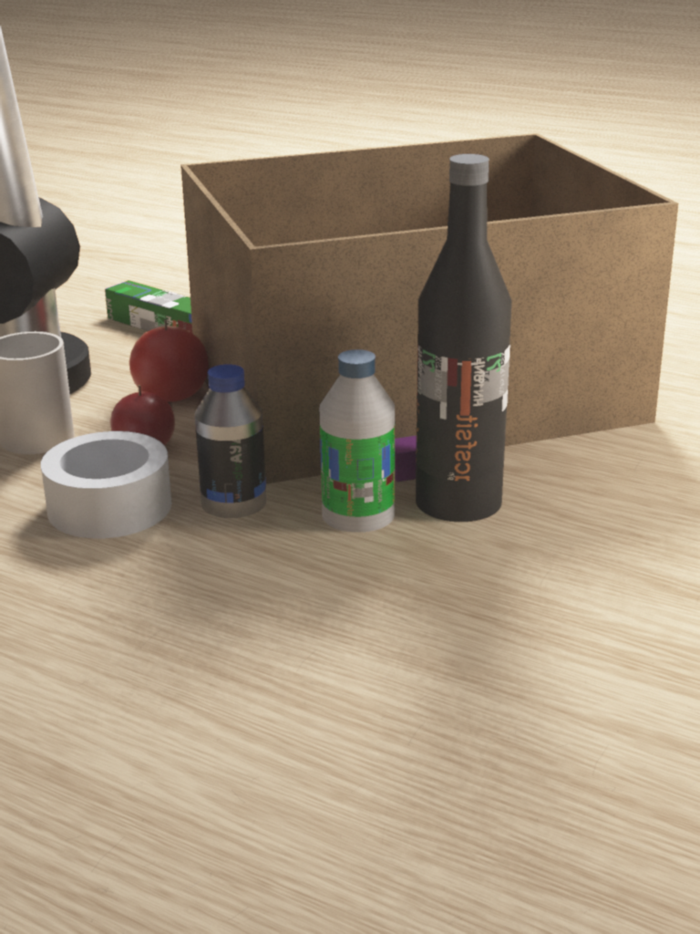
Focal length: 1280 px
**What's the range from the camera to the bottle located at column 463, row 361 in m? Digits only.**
1.025

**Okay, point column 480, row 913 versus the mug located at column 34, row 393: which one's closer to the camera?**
point column 480, row 913

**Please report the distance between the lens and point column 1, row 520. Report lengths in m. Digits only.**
1.105

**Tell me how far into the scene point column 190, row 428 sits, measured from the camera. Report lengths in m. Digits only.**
1.265

